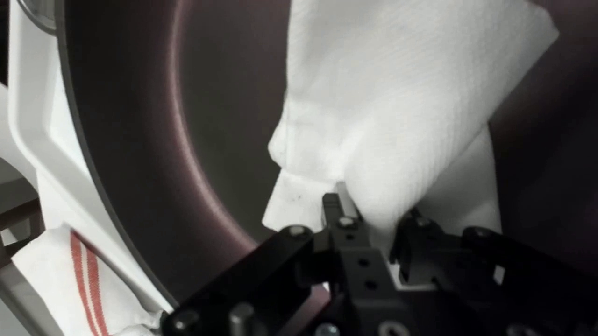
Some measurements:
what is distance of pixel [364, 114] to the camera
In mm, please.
It's 145 millimeters away.

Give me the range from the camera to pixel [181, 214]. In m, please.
It's roughly 0.238 meters from the lens.

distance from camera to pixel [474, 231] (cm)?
12.2 centimeters from the camera.

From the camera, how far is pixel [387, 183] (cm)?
13.1 centimeters, roughly.

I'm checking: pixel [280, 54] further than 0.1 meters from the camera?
yes

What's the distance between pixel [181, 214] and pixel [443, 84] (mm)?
Roughly 187 millimeters in a straight line.

